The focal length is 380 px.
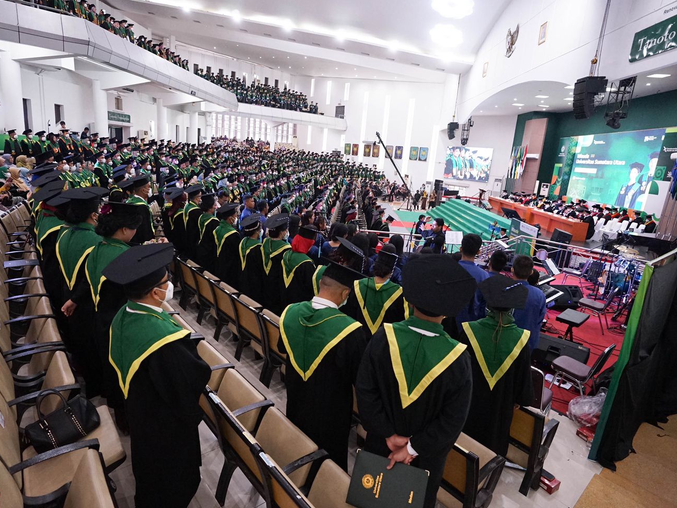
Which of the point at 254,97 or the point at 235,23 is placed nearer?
the point at 235,23

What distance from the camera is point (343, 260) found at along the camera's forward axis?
9.55 feet

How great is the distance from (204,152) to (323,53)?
13.6m

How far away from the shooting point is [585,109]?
9.34 meters

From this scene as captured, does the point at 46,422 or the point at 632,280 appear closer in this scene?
the point at 46,422

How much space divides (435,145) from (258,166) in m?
16.4

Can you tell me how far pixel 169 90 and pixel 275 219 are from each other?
20.1m

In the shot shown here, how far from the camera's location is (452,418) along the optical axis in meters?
1.81

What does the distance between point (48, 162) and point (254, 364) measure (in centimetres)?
677

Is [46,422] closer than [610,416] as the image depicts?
Yes

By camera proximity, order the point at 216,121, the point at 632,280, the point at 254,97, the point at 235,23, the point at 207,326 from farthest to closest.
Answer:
1. the point at 216,121
2. the point at 254,97
3. the point at 235,23
4. the point at 632,280
5. the point at 207,326

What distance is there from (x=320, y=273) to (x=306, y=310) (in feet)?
4.40

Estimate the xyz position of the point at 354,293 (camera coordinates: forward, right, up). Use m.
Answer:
(3.17, 0.12, -0.33)

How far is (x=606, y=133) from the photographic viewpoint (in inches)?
627

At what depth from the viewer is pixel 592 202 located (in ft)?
55.2

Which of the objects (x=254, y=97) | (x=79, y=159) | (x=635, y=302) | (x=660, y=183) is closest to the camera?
(x=635, y=302)

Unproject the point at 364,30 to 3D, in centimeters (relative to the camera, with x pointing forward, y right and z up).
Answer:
(2083, 136, 1216)

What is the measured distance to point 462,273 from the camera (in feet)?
5.90

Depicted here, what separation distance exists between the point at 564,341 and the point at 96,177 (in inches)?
397

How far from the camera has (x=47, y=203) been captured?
3360mm

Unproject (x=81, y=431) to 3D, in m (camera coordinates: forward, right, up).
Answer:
(1.94, -1.36, -0.94)

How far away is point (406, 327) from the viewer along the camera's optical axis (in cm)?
187

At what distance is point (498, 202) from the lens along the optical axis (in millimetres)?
19587
